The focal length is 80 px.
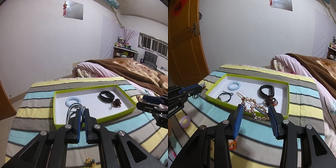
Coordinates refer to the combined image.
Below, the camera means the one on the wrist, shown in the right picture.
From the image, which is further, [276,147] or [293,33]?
[293,33]

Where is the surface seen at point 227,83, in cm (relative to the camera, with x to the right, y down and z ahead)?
(-11.2, -0.5, 35.9)

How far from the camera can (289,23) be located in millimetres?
965

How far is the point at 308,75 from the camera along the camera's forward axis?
1.383ft

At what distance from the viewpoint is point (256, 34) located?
1.08 metres

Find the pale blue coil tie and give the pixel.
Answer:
[234,85]

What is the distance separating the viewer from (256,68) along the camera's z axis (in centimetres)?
45.7

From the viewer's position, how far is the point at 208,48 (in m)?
1.12

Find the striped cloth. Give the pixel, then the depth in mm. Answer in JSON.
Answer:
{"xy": [301, 103], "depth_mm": 234}

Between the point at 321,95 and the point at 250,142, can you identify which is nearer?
the point at 250,142

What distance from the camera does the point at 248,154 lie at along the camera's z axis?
5.15 inches

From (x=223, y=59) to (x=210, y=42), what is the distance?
383mm

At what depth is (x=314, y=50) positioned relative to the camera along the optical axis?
1.29 metres

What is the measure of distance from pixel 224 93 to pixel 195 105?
0.14 metres

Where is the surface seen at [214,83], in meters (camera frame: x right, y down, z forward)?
(-0.186, -0.005, 0.365)

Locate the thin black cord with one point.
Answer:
[225,96]

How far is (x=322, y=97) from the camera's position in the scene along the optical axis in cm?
29.1

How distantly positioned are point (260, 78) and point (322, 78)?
1.588 feet

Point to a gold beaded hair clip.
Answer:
[254, 108]

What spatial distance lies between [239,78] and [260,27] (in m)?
1.10

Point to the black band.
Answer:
[266, 90]

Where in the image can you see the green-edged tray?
[287,97]
